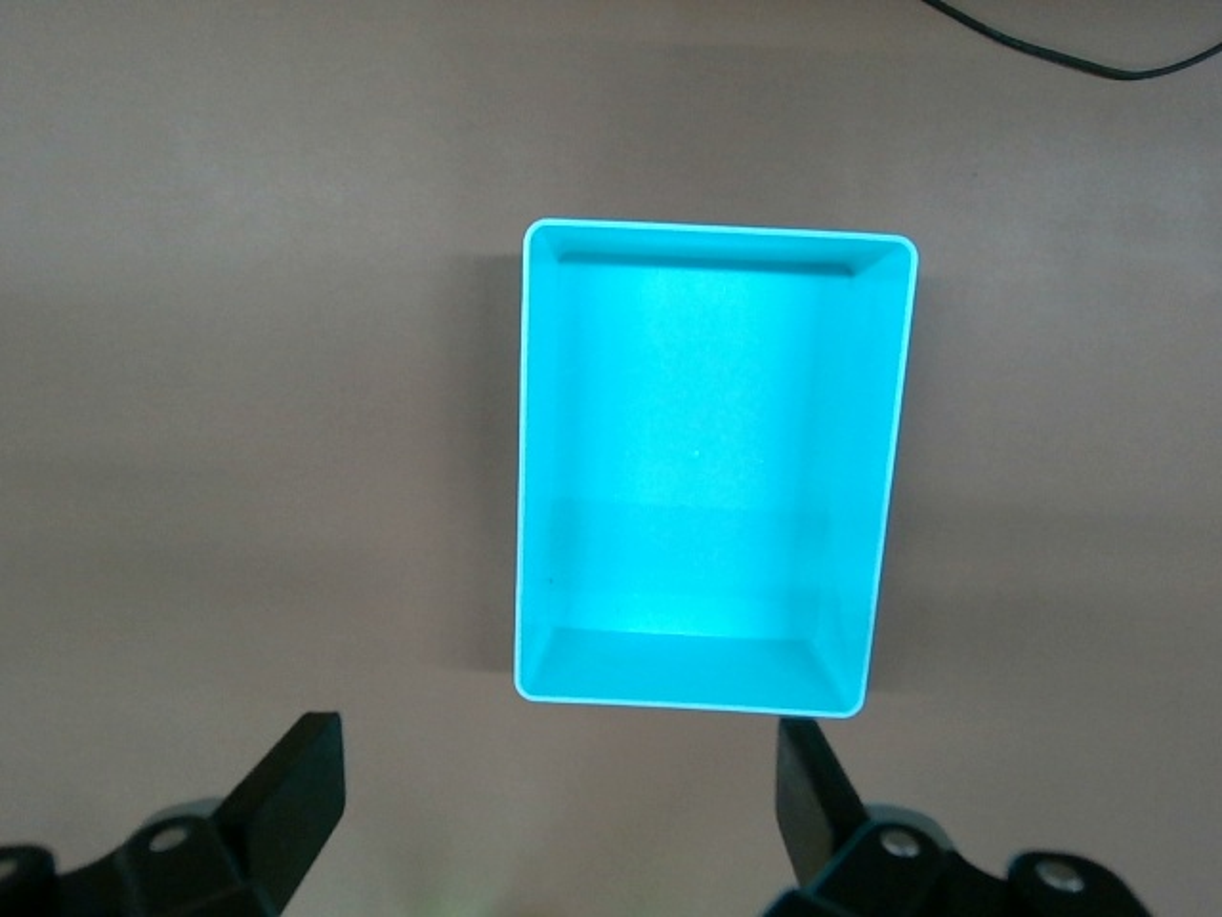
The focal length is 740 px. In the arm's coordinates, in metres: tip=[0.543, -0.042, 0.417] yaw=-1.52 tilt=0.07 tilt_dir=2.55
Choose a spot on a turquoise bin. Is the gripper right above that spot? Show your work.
Turquoise bin: at (715, 367)
Spot straight below the gripper: (617, 449)
Offset right in the picture ≈ 0.073 m
Offset up in the picture ≈ 0.060 m
Picture right, in the arm's axes = (cos(yaw), sin(yaw)) = (cos(-1.52), sin(-1.52)) = (0.051, -0.999)
Picture up, in the arm's axes = (-sin(yaw), cos(yaw)) = (0.999, 0.051)
Move = offset right × picture right + offset up × picture up = 0.073 × (0.051, -0.999) + 0.060 × (0.999, 0.051) = (0.064, -0.070) m
Goal = tip + move = (0.543, -0.042) + (0.064, -0.070) = (0.607, -0.112) m
Distance to move = √(0.064² + (-0.070)²) = 0.095 m
Lined up (within 0.02 m)? 0.095 ≥ 0.02, so no
